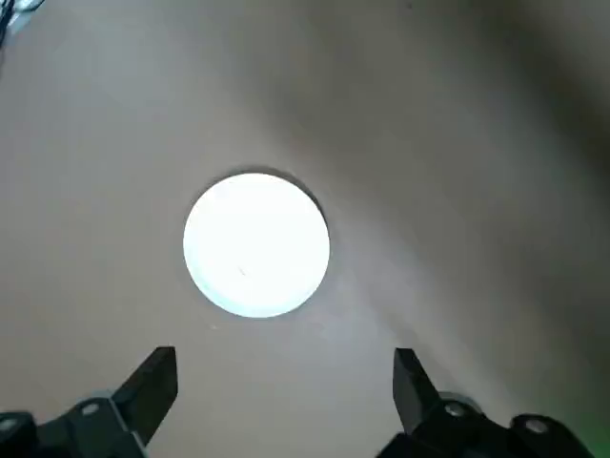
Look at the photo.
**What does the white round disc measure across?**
The white round disc: about 18.5 cm.

